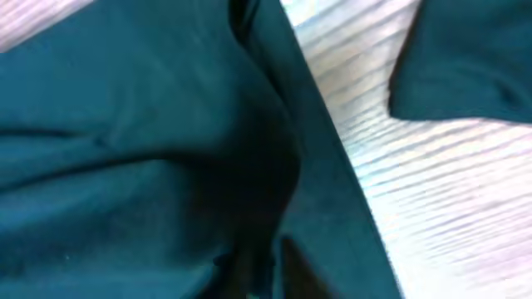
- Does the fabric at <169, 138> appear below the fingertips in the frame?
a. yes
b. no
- b.
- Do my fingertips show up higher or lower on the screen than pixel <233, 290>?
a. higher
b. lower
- a.
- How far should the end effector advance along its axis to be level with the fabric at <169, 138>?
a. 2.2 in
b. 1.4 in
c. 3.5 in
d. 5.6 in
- c.
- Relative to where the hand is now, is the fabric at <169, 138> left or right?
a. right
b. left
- b.
